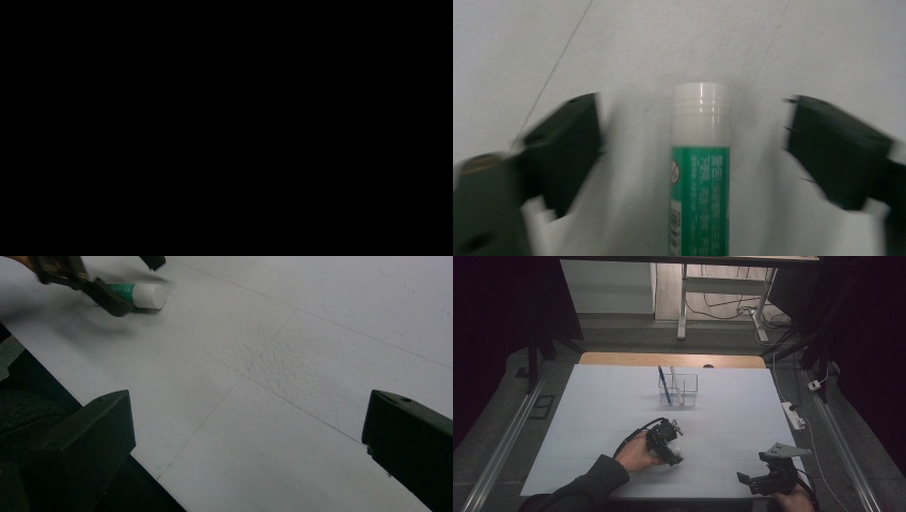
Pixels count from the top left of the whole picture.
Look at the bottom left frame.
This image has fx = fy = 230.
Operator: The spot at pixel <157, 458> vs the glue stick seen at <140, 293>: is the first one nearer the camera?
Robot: Yes
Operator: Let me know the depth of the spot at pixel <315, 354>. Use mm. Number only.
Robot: 204
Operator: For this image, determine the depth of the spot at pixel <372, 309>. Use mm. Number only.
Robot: 218
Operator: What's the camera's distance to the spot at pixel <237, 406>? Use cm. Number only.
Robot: 19.2
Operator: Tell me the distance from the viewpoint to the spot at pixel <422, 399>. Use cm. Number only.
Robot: 17.2
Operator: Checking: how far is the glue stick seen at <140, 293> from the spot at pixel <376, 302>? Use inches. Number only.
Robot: 9.4
